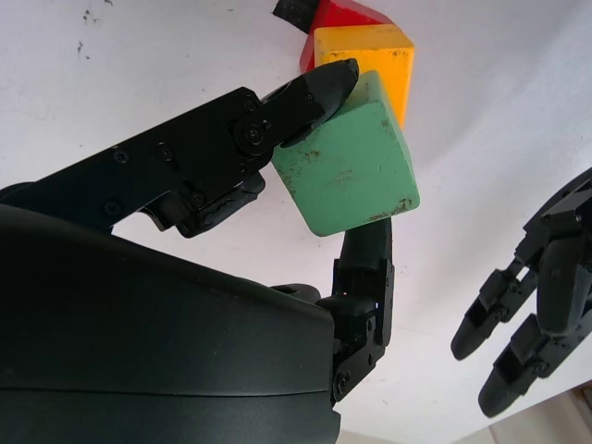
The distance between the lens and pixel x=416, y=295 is 439 mm.
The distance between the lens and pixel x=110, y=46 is 261 mm.
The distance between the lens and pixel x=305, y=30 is 257 mm.
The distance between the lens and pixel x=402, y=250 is 391 mm.
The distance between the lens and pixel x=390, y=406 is 617 mm.
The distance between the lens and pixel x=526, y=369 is 291 mm.
